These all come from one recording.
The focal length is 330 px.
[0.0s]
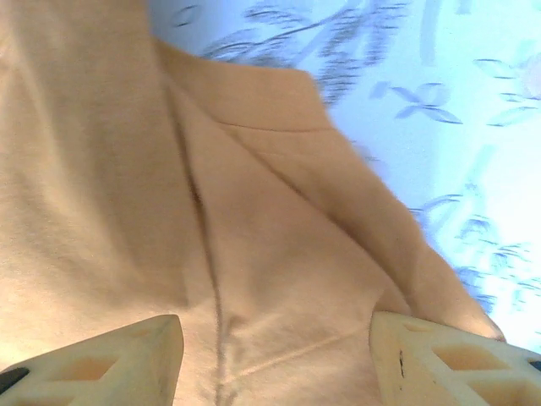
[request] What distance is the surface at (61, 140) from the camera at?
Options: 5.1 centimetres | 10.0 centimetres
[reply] 10.0 centimetres
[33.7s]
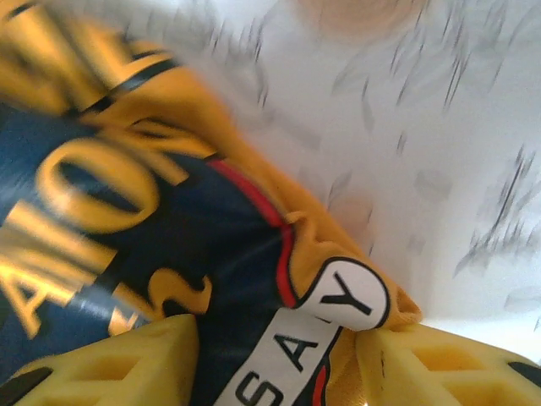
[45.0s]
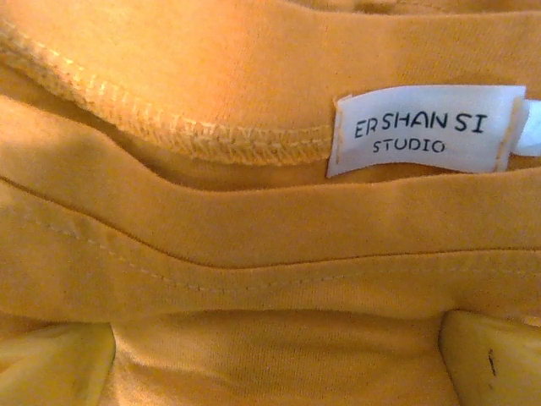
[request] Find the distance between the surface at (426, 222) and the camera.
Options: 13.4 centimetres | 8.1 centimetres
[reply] 8.1 centimetres
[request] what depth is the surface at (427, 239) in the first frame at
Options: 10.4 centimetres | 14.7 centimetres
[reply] 10.4 centimetres
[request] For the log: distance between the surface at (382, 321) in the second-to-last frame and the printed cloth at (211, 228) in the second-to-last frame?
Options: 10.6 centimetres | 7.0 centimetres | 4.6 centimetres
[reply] 4.6 centimetres
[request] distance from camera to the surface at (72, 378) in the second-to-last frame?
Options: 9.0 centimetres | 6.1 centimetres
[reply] 6.1 centimetres
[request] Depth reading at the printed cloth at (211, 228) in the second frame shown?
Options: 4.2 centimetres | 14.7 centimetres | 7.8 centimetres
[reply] 7.8 centimetres
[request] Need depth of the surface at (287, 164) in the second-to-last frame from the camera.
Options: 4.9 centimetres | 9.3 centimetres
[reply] 9.3 centimetres
